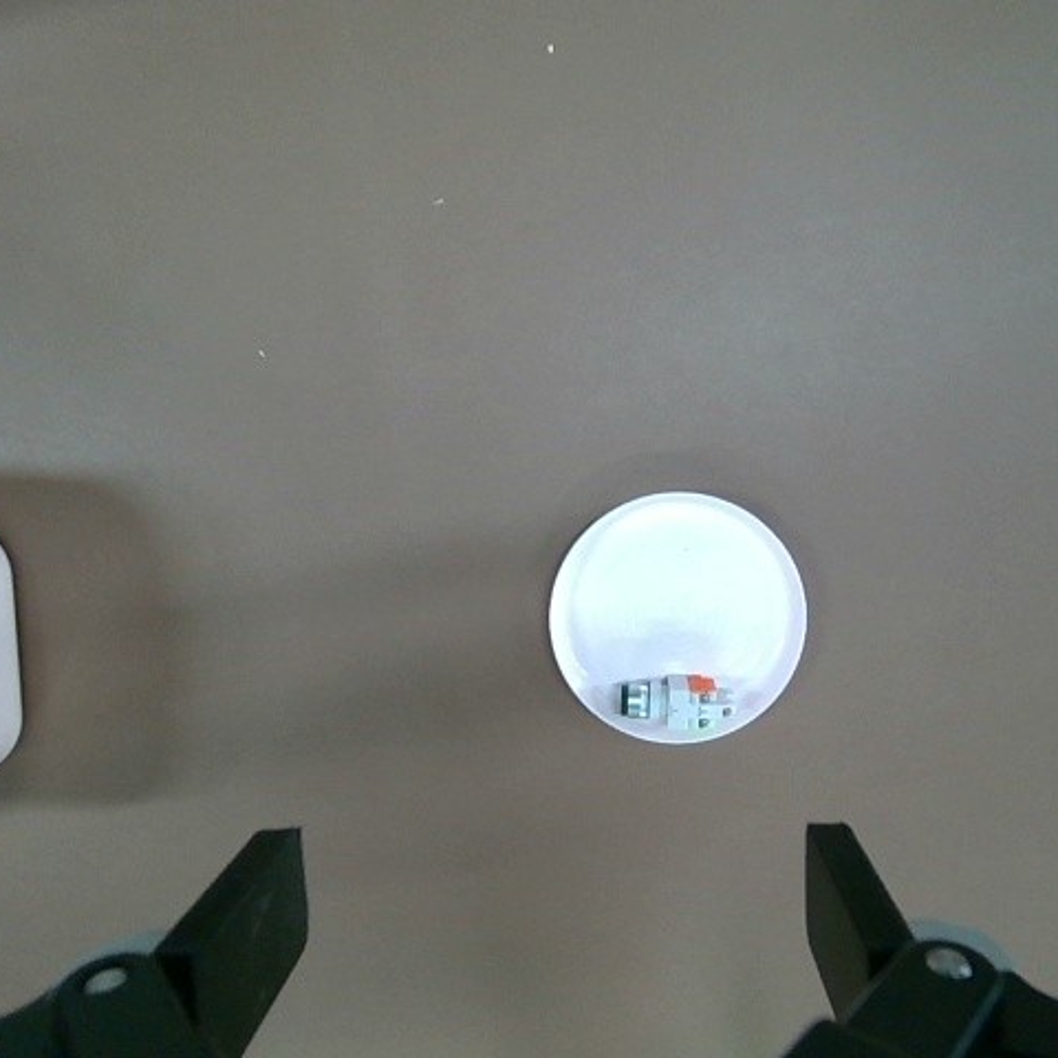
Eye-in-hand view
(1) Determine whether the round white plate at pixel [682, 585] is wider than 100 mm. Reply YES or NO.
Solution: YES
